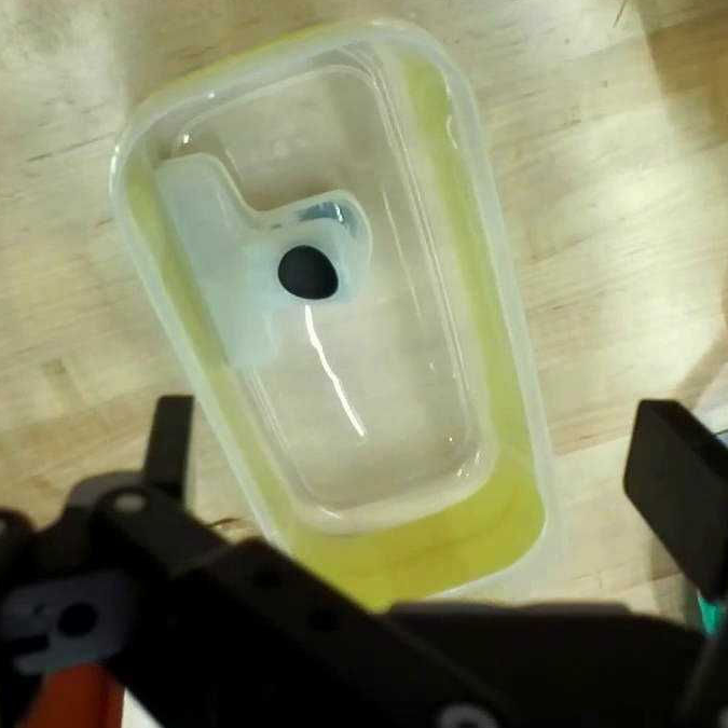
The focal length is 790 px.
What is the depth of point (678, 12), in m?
0.287
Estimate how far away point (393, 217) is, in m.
0.313
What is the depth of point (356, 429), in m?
0.361
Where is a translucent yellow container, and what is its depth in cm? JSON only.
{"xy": [306, 205], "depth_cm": 29.3}
